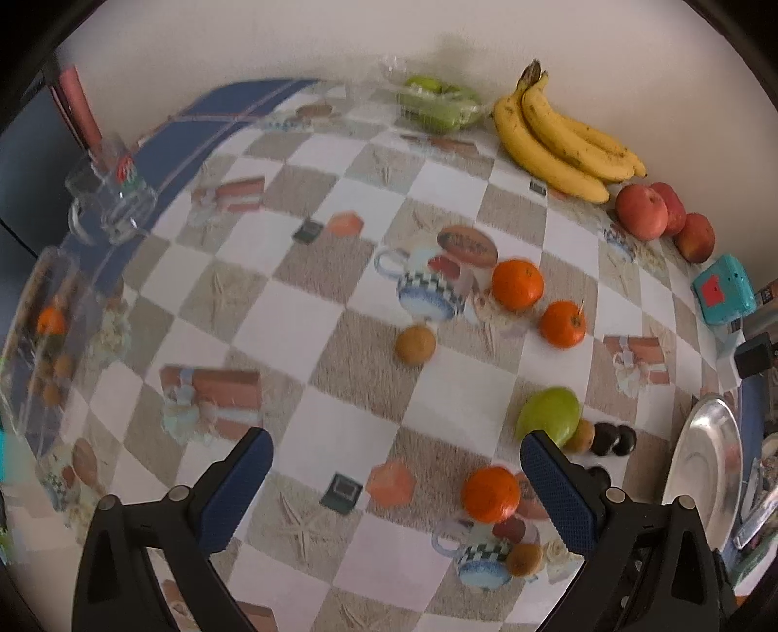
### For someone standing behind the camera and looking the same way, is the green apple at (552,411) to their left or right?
right

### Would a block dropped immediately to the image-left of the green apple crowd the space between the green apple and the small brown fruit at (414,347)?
yes

